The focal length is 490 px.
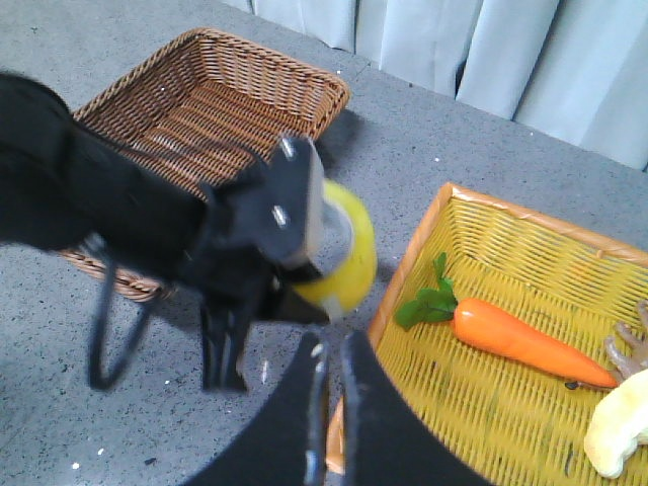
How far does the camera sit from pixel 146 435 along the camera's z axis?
0.411 m

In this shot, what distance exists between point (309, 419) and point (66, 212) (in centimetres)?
18.4

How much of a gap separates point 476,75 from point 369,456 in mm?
620

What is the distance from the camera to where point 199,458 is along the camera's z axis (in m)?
0.401

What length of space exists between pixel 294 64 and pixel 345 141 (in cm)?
11.0

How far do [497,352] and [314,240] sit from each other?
0.259 metres

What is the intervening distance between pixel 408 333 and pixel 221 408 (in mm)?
173

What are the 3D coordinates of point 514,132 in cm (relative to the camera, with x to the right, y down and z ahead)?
(23.8, -12.8, 63.4)

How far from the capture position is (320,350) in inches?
3.94

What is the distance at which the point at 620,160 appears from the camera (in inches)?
23.83

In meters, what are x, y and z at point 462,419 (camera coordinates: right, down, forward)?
(0.111, 0.154, 0.412)

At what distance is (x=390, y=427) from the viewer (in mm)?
74

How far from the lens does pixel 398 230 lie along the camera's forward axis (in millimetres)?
538

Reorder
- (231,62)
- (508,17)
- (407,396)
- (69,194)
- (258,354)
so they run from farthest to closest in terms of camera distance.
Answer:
(231,62)
(508,17)
(258,354)
(407,396)
(69,194)

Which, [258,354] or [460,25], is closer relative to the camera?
[258,354]

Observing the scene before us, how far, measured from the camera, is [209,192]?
0.910ft

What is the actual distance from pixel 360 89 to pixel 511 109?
19.8 cm

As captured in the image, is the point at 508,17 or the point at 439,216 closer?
the point at 439,216

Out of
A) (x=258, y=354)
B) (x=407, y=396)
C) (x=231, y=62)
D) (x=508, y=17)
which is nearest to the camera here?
(x=407, y=396)

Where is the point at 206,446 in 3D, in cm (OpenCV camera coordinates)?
(-9.9, 17.4, 40.7)

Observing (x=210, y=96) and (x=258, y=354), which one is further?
(x=210, y=96)

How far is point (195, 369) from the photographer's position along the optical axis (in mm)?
445

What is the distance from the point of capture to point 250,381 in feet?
1.441
